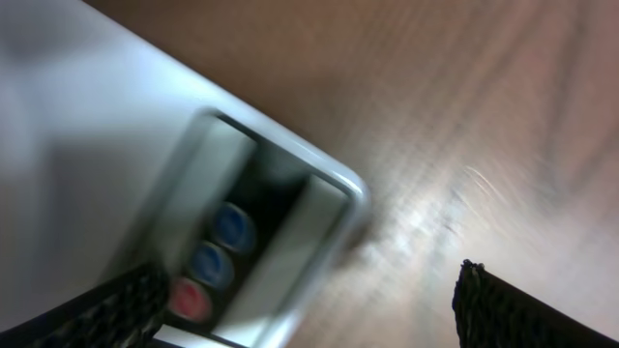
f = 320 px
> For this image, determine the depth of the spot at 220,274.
3.9in
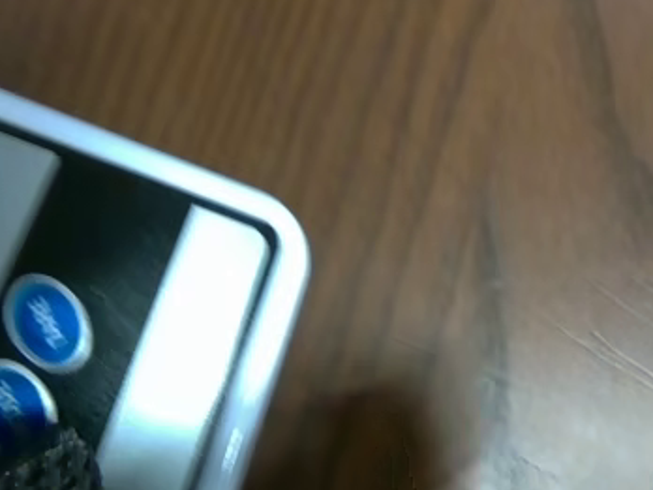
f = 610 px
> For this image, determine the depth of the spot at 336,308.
5.2in
